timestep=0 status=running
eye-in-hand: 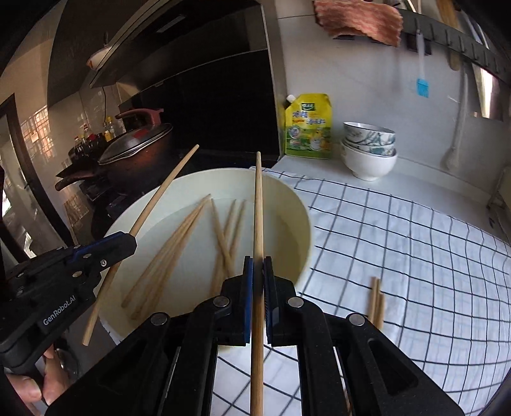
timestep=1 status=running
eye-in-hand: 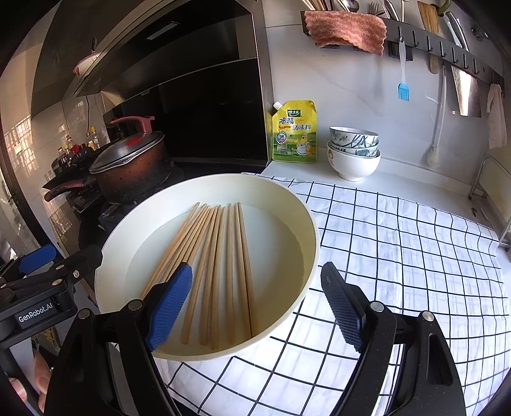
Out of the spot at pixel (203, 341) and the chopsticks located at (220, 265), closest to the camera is the spot at pixel (203, 341).
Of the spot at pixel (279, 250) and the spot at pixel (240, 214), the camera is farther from the spot at pixel (240, 214).
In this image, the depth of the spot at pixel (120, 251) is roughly 24.7 cm.
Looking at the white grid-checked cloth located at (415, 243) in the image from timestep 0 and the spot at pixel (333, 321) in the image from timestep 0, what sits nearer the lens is the spot at pixel (333, 321) in the image from timestep 0.
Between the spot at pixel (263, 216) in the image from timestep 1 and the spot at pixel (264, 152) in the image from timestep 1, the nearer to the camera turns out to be the spot at pixel (263, 216) in the image from timestep 1.
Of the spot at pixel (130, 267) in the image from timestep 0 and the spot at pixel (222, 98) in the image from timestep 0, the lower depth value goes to the spot at pixel (130, 267) in the image from timestep 0.
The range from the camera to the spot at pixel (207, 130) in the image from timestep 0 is 56.2 cm.
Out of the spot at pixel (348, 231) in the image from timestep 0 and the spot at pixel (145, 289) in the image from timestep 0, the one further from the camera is the spot at pixel (348, 231) in the image from timestep 0.
